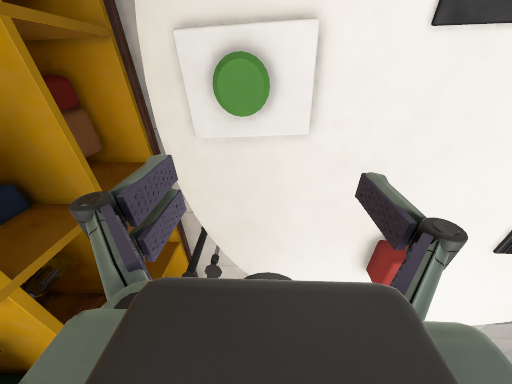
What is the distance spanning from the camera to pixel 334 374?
0.051 ft

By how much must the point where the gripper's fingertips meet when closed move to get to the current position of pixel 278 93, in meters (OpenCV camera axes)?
(0.022, -0.124, 0.123)

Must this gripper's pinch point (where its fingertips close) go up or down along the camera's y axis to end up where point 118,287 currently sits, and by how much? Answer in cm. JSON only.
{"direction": "down", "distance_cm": 3.1}

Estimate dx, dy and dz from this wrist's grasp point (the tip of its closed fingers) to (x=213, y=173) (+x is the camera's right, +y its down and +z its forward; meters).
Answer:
(-0.081, -0.027, 0.207)

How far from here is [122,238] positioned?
63 millimetres

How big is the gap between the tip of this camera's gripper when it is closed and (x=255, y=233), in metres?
0.294

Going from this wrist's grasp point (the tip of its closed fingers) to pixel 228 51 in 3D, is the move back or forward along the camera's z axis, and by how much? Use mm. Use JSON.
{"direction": "forward", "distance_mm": 101}

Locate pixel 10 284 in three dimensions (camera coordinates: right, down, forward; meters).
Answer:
(-0.629, 0.237, 0.500)

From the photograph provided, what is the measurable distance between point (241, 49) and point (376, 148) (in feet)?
0.784

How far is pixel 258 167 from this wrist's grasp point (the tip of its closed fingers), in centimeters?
20.0

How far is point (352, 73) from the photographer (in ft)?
0.826

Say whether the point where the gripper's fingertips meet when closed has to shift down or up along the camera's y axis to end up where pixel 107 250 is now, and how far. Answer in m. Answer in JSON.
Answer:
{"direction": "down", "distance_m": 0.023}

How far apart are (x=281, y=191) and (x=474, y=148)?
0.978 ft

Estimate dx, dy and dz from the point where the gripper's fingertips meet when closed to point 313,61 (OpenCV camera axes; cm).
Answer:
(6.2, -15.2, 10.3)

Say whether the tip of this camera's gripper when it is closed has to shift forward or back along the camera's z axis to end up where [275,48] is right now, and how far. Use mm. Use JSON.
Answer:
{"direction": "forward", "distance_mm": 97}

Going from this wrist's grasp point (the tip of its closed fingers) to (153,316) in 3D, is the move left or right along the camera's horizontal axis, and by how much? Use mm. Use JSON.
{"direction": "left", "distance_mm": 18}

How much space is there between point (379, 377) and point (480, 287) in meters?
0.741

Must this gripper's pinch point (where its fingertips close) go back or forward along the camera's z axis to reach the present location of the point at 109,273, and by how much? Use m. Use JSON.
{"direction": "back", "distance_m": 0.076}

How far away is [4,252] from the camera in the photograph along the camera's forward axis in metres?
0.582

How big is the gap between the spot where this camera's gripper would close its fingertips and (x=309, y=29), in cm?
20.5
